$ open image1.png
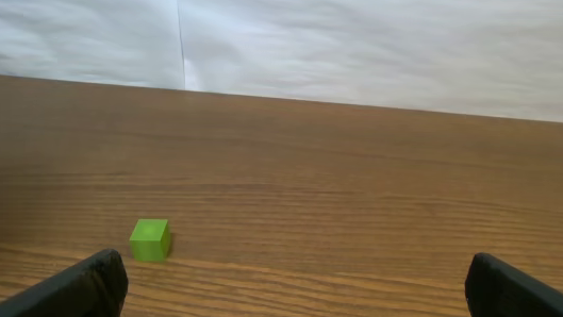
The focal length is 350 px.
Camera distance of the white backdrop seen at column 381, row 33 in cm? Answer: ~56.5 centimetres
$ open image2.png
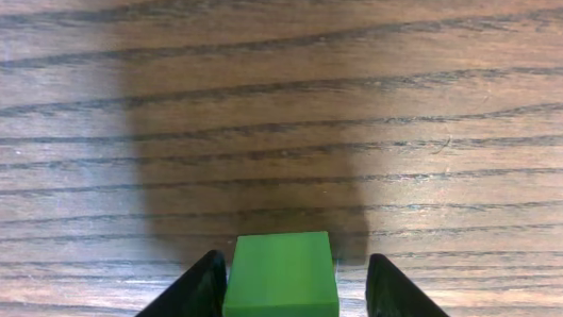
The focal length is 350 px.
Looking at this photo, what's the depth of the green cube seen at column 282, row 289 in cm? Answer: ~7.8 centimetres
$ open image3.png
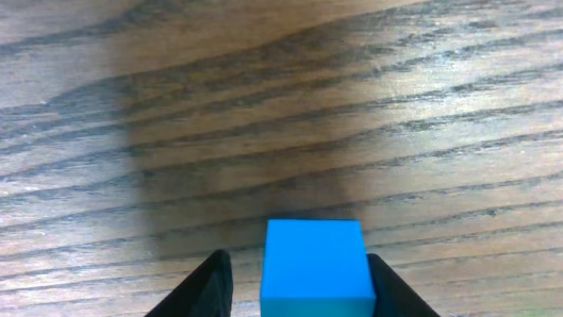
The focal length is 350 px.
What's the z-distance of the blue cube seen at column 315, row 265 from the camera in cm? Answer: ~8.3 centimetres
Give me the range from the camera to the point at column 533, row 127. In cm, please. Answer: ~8.2 centimetres
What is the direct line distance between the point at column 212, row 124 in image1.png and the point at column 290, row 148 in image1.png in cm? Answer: ~13.6 centimetres
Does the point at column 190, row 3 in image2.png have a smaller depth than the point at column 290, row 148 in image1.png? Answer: Yes
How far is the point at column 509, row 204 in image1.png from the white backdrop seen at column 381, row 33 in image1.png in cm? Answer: ~32.4 centimetres
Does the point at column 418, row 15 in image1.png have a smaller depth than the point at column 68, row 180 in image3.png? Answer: No
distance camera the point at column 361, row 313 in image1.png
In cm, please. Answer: ~27.5 centimetres
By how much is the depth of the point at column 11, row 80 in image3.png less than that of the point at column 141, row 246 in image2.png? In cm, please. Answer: 2.8 centimetres
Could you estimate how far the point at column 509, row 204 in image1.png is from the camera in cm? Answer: ~40.2 centimetres
